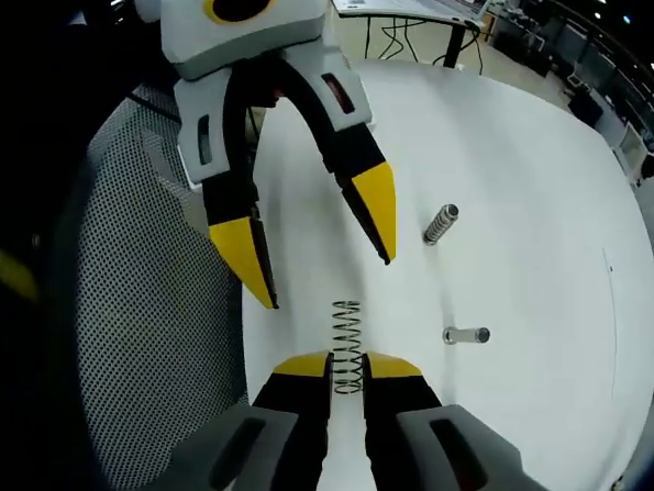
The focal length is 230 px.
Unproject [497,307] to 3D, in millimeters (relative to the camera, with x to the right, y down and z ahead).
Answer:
(172, 62, 184)

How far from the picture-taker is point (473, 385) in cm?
15.9

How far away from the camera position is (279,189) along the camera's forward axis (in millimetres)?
249

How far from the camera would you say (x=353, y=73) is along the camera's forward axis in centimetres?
9.3

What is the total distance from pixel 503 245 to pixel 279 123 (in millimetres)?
328

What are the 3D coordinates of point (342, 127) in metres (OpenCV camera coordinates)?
(0.006, -0.055, 0.099)

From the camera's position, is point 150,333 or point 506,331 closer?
point 150,333

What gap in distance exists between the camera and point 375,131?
0.274m

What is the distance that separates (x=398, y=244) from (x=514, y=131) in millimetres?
340

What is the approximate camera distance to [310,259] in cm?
21.7

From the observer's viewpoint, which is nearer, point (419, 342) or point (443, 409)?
point (443, 409)

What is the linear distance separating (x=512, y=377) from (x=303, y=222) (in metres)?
0.278

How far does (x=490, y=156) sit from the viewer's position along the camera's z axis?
253 millimetres

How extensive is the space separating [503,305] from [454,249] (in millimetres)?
83

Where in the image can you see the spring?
(345, 338)

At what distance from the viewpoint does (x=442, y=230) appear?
0.603ft

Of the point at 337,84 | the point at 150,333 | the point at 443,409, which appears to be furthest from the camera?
the point at 150,333

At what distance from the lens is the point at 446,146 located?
0.260m
